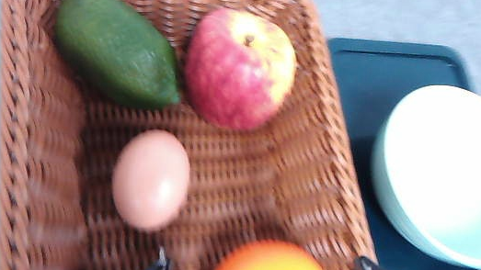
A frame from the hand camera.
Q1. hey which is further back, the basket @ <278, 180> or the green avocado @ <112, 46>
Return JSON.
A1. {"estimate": "basket"}

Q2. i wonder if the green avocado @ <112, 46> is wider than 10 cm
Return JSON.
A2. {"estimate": false}

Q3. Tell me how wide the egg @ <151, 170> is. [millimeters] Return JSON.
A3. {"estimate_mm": 44}

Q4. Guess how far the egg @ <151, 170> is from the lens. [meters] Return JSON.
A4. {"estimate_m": 0.24}

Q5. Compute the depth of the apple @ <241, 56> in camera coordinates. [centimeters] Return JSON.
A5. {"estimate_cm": 25}

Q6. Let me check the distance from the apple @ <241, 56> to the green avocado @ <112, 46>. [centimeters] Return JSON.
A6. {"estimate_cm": 7}

